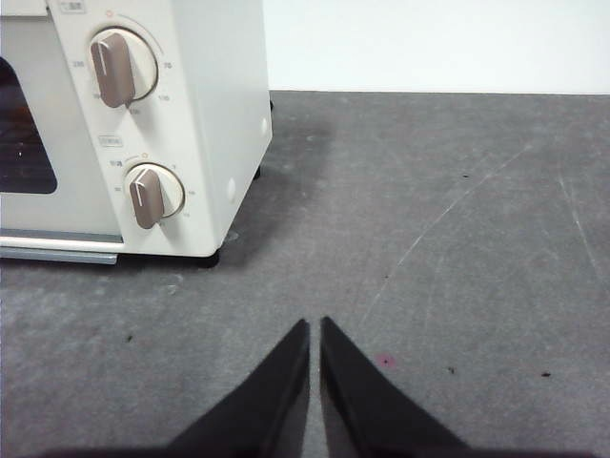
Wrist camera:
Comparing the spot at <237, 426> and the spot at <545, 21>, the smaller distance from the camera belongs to the spot at <237, 426>.
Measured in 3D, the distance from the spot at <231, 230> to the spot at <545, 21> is 0.553 metres.
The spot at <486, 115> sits 0.588 metres from the camera.
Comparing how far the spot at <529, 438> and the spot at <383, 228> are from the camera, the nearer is the spot at <529, 438>.
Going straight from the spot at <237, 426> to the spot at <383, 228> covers 0.306 metres.
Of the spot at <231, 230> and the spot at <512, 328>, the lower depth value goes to the spot at <512, 328>.
